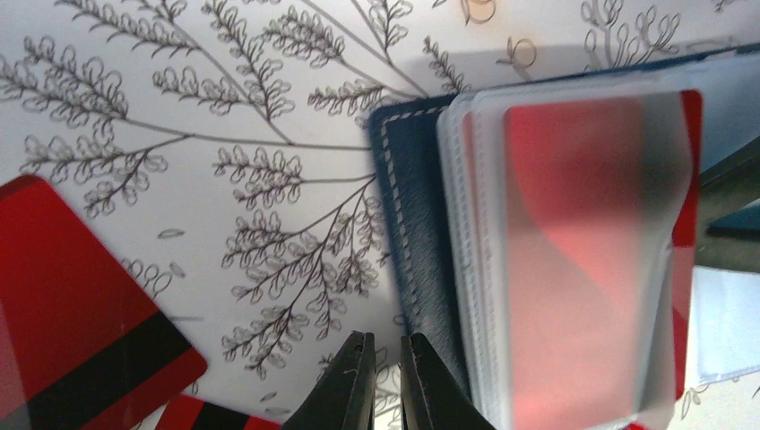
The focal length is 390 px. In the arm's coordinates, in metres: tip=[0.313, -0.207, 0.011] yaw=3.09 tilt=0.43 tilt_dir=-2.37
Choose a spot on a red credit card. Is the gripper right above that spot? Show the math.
Red credit card: pixel (99, 358)
Where the gripper would land: (384, 346)
Offset right in the image: about -0.062 m
Offset up in the image: about 0.007 m (as if seen from straight overhead; perspective puts the point's pixel below the landing spot)
Image right, in the arm's axes = (cos(yaw), sin(yaw)) = (cos(3.09), sin(3.09)) = (-0.999, 0.052)
Image up, in the arm's axes = (-sin(yaw), cos(yaw)) = (-0.052, -0.999)
Move = offset right * image right + offset up * image up = -0.062 * (-0.999, 0.052) + 0.007 * (-0.052, -0.999) = (0.062, -0.010) m
Target = tip + move = (0.313, -0.207) + (0.062, -0.010) = (0.375, -0.217) m
Length of the move = sqrt(0.062^2 + (-0.010)^2) = 0.063 m
Lined up (within 0.02 m)? 0.063 >= 0.02, so no
